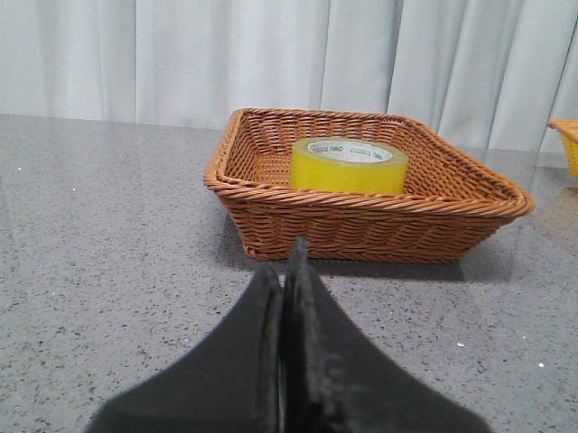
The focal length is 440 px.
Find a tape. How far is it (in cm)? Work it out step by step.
Position in the image: (326, 162)
Edge pixels: (292, 161), (406, 168)
Apparent span = √((406 - 292)² + (168 - 161)²) = 114 px
Actual span ≈ 10.4 cm
Depth = focal length × actual span / apparent span = 440 × 10.4 / 114 = 40.1 cm
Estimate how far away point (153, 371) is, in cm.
22.6
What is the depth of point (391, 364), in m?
0.073
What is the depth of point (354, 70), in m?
0.741
